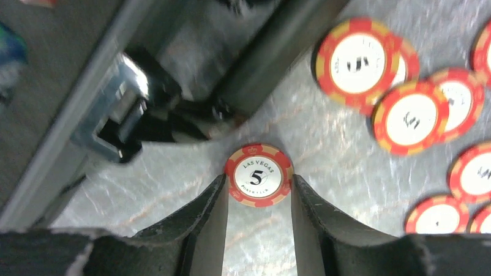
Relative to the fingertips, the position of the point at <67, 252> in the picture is lower.
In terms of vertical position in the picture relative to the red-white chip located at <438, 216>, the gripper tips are further up.
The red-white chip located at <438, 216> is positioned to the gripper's right.
